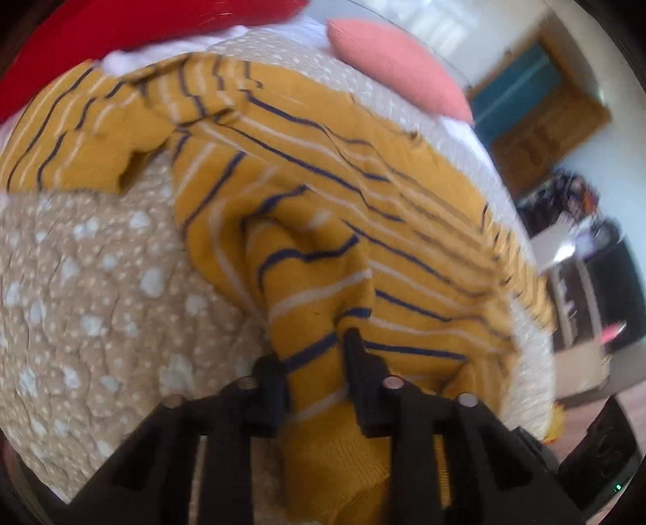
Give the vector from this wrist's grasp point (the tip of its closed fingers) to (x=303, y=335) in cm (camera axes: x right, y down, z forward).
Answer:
(-0.6, -0.8, -3.1)

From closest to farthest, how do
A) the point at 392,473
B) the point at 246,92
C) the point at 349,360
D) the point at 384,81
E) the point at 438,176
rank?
the point at 392,473, the point at 349,360, the point at 246,92, the point at 438,176, the point at 384,81

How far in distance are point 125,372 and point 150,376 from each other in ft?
0.04

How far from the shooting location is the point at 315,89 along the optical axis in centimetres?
25.6

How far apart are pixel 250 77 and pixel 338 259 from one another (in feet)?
0.82

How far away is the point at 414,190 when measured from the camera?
0.832ft

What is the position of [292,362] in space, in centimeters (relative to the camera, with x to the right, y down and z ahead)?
(-1.1, 3.6, 9.4)

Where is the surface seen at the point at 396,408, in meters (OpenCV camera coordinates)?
(0.024, 0.043, 0.068)

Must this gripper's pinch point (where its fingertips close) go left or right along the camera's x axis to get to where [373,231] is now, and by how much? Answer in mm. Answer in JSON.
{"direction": "right", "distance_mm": 42}

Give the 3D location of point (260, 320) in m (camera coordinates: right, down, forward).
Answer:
(-0.031, 0.025, 0.124)

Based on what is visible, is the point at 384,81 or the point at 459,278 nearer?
the point at 459,278

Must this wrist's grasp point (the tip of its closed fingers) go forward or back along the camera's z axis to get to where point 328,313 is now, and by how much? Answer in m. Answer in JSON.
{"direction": "back", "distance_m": 0.019}

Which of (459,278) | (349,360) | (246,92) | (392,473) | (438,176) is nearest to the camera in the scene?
(392,473)

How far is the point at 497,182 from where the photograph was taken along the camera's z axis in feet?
2.05

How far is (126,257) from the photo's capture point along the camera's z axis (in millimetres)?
105

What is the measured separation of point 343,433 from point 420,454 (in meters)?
0.05

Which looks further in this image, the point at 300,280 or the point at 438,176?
the point at 438,176

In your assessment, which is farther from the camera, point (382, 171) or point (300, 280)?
point (382, 171)

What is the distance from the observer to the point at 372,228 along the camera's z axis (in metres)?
0.19

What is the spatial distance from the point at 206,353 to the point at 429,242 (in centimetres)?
21.4

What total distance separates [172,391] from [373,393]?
0.297 feet

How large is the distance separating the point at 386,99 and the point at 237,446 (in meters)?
0.55

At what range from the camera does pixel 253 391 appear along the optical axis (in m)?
0.07

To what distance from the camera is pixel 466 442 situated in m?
0.05

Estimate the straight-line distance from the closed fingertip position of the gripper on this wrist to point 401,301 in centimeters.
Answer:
7.9

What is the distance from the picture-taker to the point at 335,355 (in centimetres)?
9.8

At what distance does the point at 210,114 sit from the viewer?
0.15 metres
